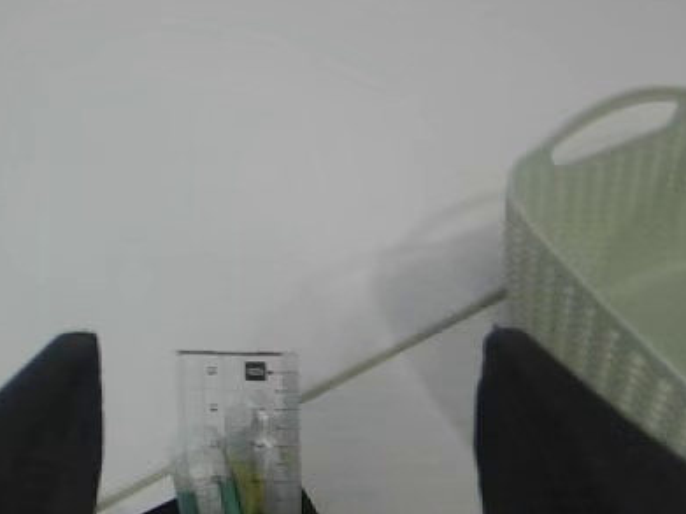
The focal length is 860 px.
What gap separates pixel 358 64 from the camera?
0.569 m

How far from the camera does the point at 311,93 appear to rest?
545 mm

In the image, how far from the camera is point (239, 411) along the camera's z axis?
212 millimetres

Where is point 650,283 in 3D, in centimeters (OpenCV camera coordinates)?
(14.3, 1.1, 42.2)

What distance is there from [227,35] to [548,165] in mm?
313

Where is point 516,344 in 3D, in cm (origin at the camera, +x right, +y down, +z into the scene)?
(2.2, 1.1, 11.6)

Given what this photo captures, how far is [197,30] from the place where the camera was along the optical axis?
605 mm

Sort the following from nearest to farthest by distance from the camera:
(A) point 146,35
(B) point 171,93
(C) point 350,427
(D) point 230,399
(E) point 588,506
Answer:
(E) point 588,506
(D) point 230,399
(C) point 350,427
(B) point 171,93
(A) point 146,35

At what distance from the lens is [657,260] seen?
42.5cm

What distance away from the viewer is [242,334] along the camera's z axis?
0.404 m

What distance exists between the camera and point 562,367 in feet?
0.361

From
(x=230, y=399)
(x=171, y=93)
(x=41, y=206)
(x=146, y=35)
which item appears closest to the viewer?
(x=230, y=399)

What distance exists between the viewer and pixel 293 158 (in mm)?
497

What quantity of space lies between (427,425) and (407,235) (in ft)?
0.371

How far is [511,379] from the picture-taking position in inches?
4.23

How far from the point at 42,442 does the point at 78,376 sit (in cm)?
1.2

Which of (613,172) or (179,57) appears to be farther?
(179,57)

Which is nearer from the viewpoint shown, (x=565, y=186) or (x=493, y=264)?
(x=565, y=186)

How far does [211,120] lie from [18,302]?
16.9cm

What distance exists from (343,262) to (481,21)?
257mm

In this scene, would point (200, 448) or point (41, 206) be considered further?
point (41, 206)

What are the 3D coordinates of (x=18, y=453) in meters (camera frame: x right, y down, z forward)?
(-0.033, 0.020, 0.088)

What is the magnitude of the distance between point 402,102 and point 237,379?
35.7cm
